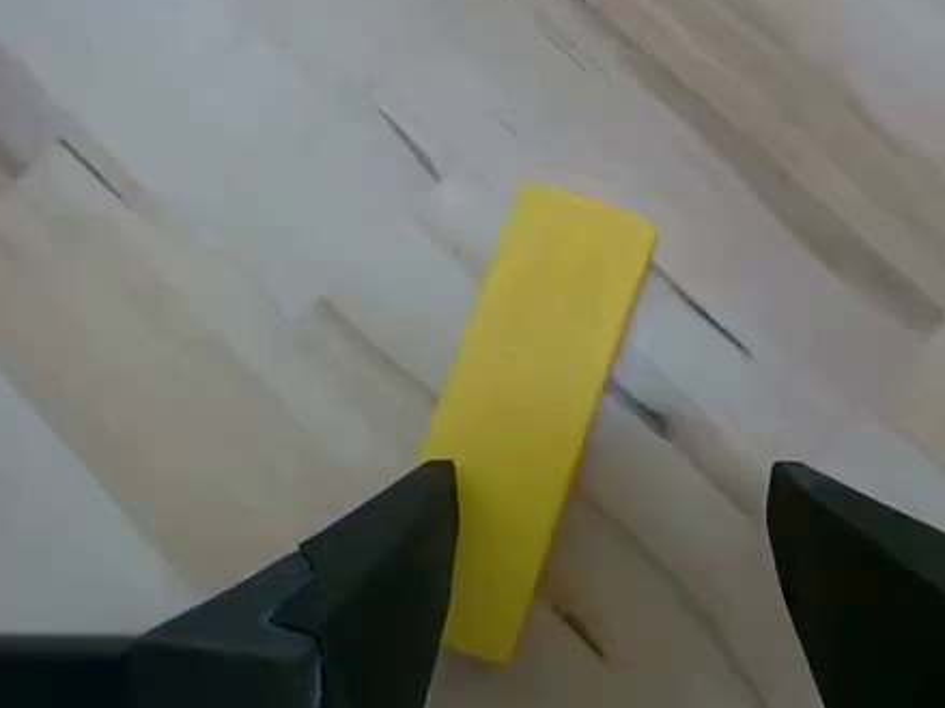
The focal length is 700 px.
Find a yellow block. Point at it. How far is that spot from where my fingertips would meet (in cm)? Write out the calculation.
Where the fingertips would meet: at (611, 493), depth ≈ 10.9 cm
Yellow block: at (565, 276), depth ≈ 12.1 cm
Ahead = object depth − fingertip depth = 12.1 − 10.9 = 1.2 cm
Right of the fingertips ≈ -0.7 cm
Down from the fingertips ≈ -3.6 cm
Straight-line distance = √(ahead² + right² + down²) = √(1.2² + (-0.7)² + (-3.6)²) = 3.9 cm
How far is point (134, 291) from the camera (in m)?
0.125
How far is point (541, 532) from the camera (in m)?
0.116
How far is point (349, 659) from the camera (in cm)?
6.5
